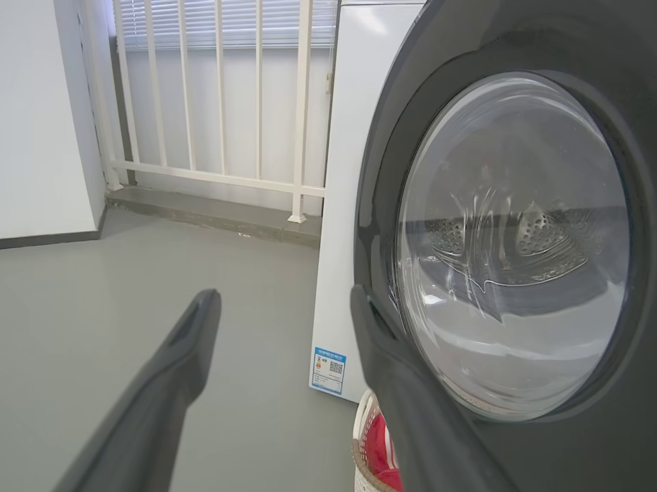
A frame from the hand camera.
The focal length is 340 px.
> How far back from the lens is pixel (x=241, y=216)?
Roughly 145.1 cm.
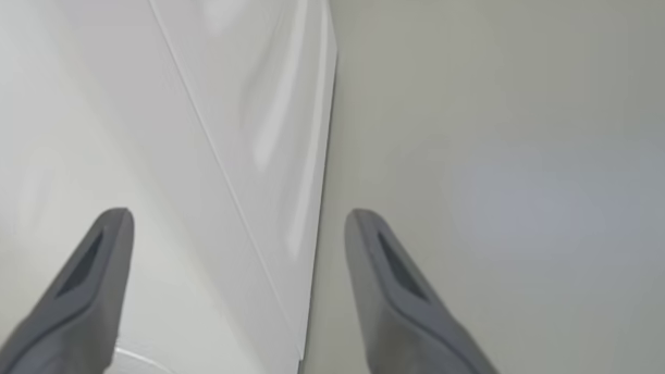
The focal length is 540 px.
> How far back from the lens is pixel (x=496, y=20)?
Roughly 62.4 cm.
